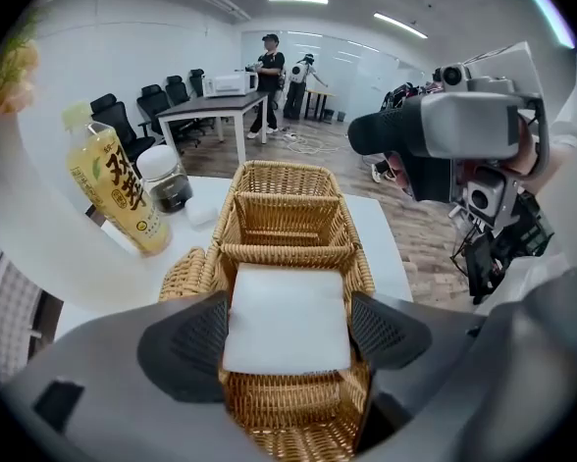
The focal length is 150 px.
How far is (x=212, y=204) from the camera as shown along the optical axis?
8.87 inches

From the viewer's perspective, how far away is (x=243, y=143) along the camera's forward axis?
1.074 metres

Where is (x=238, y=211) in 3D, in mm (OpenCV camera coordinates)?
(-59, -23, 169)

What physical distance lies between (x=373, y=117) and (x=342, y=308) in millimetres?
146

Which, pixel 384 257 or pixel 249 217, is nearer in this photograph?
pixel 249 217

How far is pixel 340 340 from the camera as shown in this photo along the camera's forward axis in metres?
0.096

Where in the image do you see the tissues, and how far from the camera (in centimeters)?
[288, 320], 10.5 centimeters

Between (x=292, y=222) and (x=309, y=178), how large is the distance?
0.072 meters

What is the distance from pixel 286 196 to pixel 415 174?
126 millimetres

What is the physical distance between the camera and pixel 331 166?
1859mm

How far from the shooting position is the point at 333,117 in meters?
3.656

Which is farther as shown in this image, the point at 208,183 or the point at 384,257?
the point at 208,183

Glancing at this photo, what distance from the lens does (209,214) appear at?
0.220 meters

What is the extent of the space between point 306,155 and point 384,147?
2.153 meters

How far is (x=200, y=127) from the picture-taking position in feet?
7.409

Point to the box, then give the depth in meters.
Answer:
[284, 196], 0.156 meters

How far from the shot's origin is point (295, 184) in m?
0.214

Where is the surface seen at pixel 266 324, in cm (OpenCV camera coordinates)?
(-1.7, 7.1, 10.2)

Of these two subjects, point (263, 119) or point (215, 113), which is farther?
point (263, 119)
